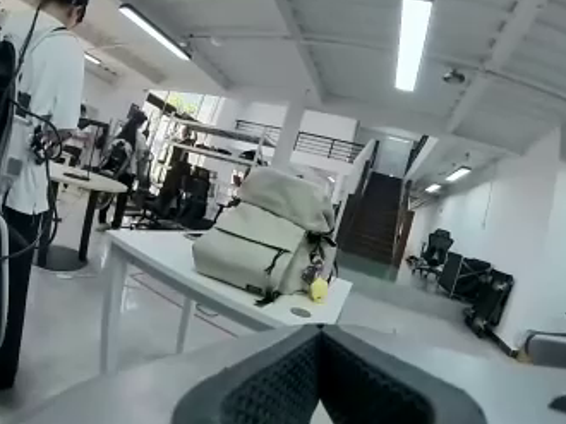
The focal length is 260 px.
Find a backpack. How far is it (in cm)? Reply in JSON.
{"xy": [270, 244], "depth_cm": 69.9}
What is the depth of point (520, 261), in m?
2.90
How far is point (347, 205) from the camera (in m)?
5.11
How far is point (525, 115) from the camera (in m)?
2.73
